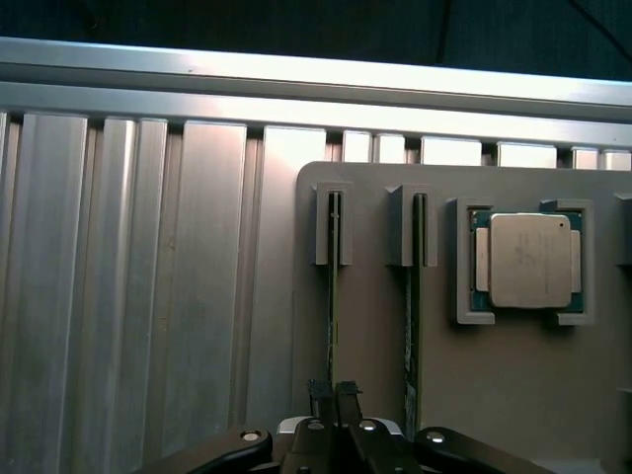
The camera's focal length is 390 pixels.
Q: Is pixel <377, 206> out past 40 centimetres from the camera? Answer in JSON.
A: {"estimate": false}
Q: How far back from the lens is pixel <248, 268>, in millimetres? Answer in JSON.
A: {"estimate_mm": 192}
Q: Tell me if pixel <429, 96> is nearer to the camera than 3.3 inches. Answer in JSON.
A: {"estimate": false}
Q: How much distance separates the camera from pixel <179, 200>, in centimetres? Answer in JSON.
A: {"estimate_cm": 19.3}
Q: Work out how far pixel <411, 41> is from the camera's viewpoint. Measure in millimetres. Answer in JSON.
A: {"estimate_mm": 1078}
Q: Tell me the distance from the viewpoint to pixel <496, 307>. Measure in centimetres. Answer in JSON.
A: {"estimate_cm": 18.5}
